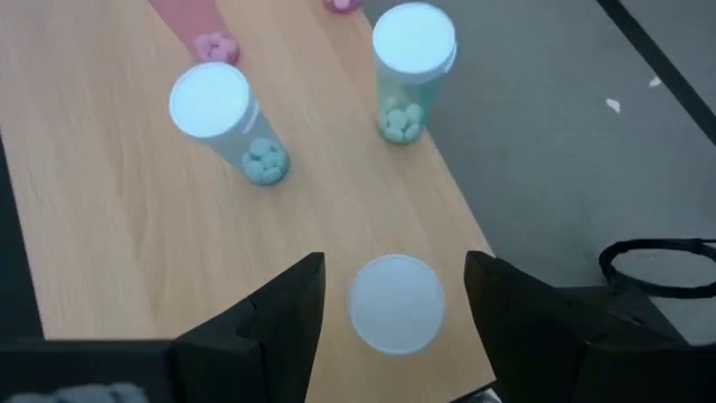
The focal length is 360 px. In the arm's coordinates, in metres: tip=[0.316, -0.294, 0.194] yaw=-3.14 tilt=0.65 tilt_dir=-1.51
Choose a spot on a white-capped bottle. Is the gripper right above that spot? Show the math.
White-capped bottle: at (396, 302)
Going straight down, the gripper lands at: (394, 265)
Gap right in the image ≈ 0.000 m
Gap up in the image ≈ -0.011 m
Image right, in the arm's axes = (cos(yaw), sin(yaw)) = (cos(-3.14), sin(-3.14)) = (-1.000, -0.002)
Image up, in the arm's axes = (-sin(yaw), cos(yaw)) = (0.002, -1.000)
Move = gap right · image right + gap up · image up = 0.000 · (-1.000, -0.002) + (-0.011) · (0.002, -1.000) = (0.000, 0.011) m
Target = tip + move = (0.316, -0.294) + (0.000, 0.011) = (0.316, -0.283) m
Length of the move = √(0.000² + 0.011²) = 0.011 m
Lined up (within 0.02 m)? 0.011 < 0.02, so yes
